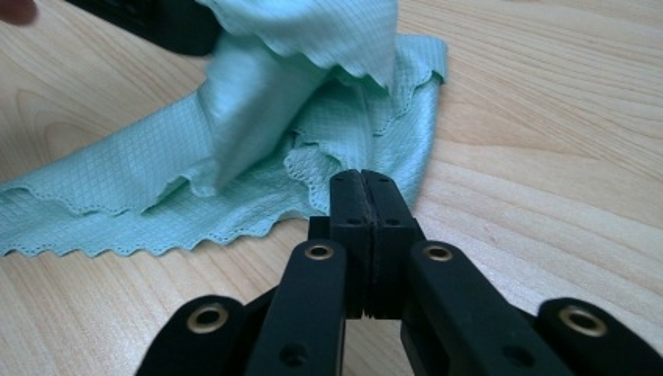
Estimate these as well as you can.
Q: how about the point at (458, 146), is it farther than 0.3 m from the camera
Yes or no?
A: no
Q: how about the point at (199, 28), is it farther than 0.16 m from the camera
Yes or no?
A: no
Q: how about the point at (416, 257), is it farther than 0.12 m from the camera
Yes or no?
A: no
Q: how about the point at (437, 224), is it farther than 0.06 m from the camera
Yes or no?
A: yes
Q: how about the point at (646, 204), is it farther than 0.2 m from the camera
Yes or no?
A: no
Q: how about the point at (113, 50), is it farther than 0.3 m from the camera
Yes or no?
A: no
